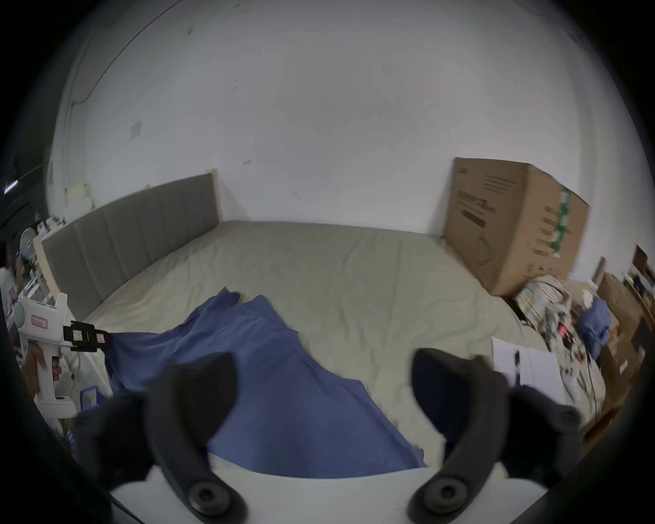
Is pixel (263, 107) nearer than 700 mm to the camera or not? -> No.
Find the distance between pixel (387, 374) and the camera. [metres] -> 0.34 m.
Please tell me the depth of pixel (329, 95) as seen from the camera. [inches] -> 31 in.
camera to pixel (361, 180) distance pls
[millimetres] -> 1017 mm.
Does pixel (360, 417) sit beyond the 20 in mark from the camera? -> No.
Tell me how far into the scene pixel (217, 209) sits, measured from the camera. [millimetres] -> 1207 mm.
